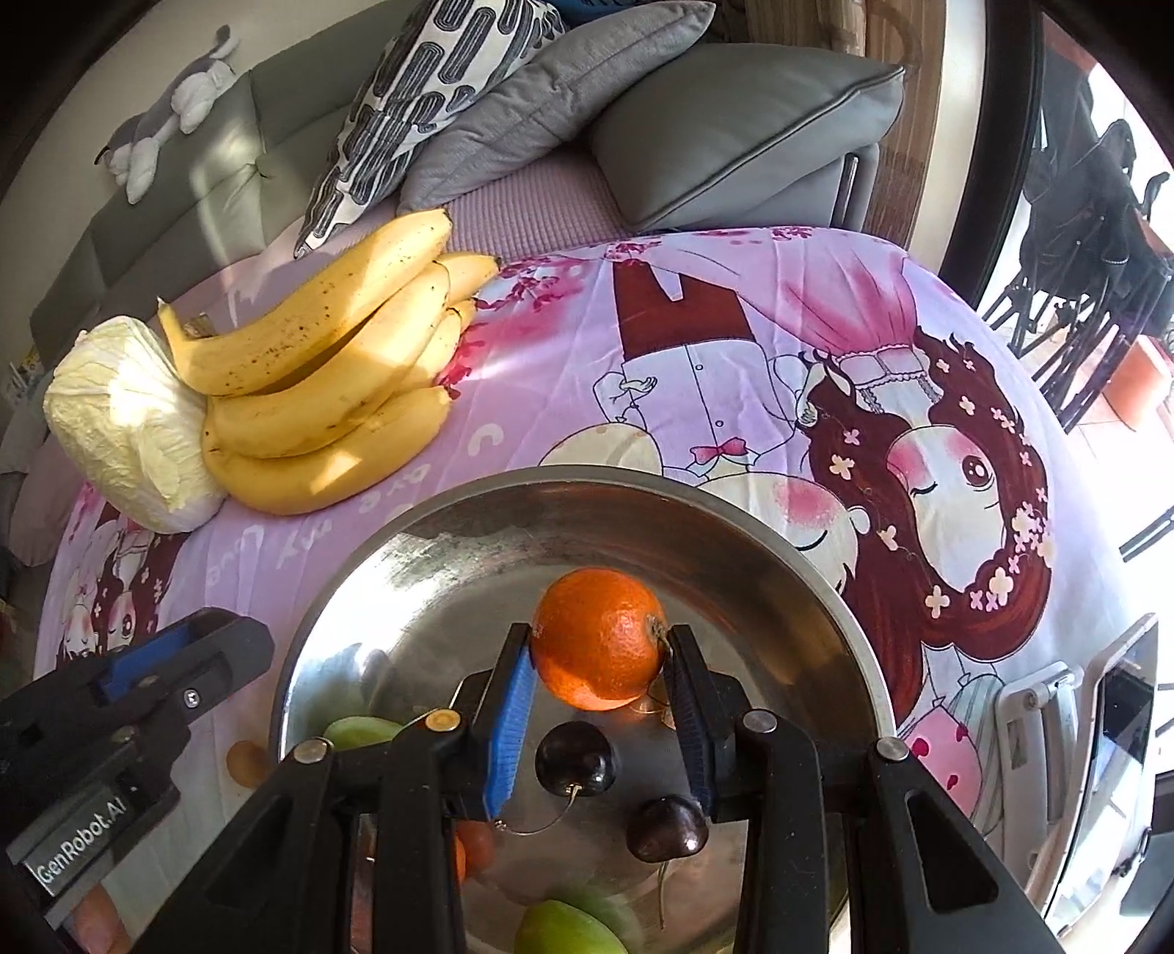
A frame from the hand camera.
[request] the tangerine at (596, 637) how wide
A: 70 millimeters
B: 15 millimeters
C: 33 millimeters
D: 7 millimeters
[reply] C: 33 millimeters
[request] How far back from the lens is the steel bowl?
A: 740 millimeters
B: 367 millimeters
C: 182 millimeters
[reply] C: 182 millimeters
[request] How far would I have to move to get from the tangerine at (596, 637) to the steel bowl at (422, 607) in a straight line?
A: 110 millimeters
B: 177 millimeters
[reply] A: 110 millimeters
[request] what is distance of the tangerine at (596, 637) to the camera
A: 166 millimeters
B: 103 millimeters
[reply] B: 103 millimeters
